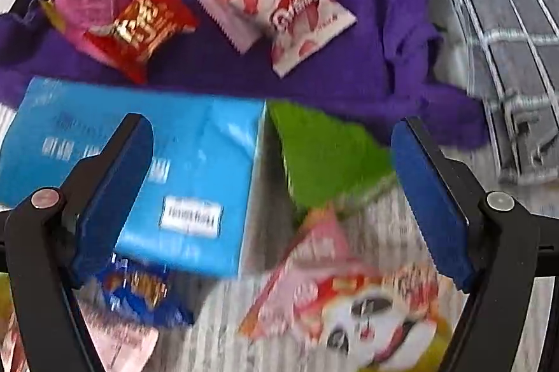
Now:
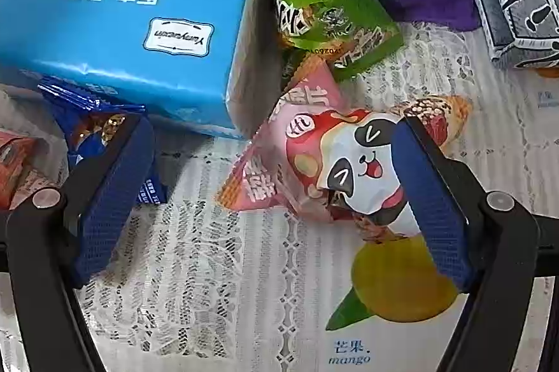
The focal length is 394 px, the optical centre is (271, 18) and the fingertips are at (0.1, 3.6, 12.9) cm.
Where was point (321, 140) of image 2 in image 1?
[322, 311]
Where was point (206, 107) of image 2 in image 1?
[221, 274]
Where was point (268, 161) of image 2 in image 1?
[279, 312]
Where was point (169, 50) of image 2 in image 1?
[183, 231]
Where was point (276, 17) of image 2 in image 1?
[284, 173]
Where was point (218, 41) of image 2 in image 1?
[228, 220]
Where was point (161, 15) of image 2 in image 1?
[173, 193]
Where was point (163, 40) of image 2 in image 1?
[177, 220]
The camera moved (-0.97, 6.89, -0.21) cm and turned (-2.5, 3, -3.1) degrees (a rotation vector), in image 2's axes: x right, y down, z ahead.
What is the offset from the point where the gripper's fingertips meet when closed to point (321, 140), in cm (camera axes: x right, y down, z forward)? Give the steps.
Match in image 1: (322, 311)
Lens distortion: too large to triangulate
Depth ≈ 13.2 cm
Right of the camera ≈ 1.7 cm
Down from the camera ≈ 4.3 cm
From the fingertips = (right, down, depth) - fingertips = (1.7, 4.3, 13.2) - (0.1, 3.6, 12.9) = (1.6, 0.7, 0.3) cm
If I closed now, would that point be between the fingertips? yes
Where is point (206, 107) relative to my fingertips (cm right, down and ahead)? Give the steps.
Match in image 1: (221, 274)
Lens distortion: too large to triangulate
Depth ≈ 14.7 cm
Right of the camera = (x - centre x) * depth / focal length = (206 - 271) * 14.7 / 394 = -2.4 cm
Down from the camera = (y - centre y) * depth / focal length = (107 - 18) * 14.7 / 394 = 3.3 cm
From the fingertips = (right, down, depth) - fingertips = (-2.4, 3.3, 14.7) - (0.1, 3.6, 12.9) = (-2.5, -0.3, 1.8) cm
If I closed now, would that point be between the fingertips? no
